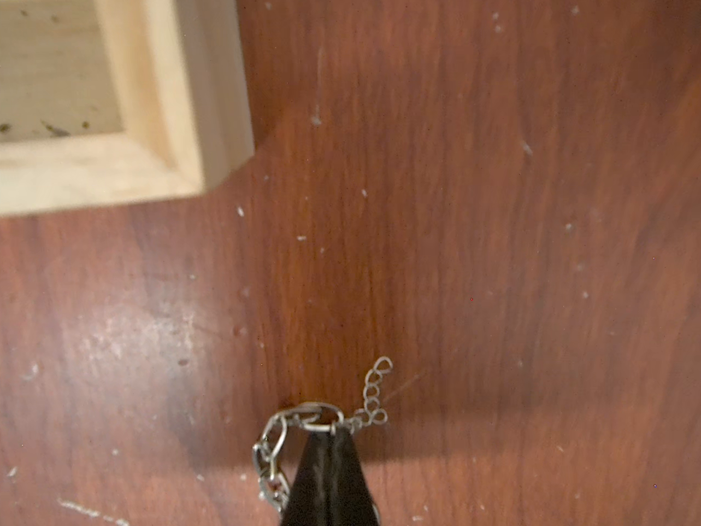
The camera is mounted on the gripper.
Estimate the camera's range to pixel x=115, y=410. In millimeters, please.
89
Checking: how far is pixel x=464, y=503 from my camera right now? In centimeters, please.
11.5
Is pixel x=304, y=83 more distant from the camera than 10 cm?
no
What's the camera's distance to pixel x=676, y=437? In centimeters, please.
11.7
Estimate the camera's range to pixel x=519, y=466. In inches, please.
4.4
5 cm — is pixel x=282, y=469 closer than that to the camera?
no
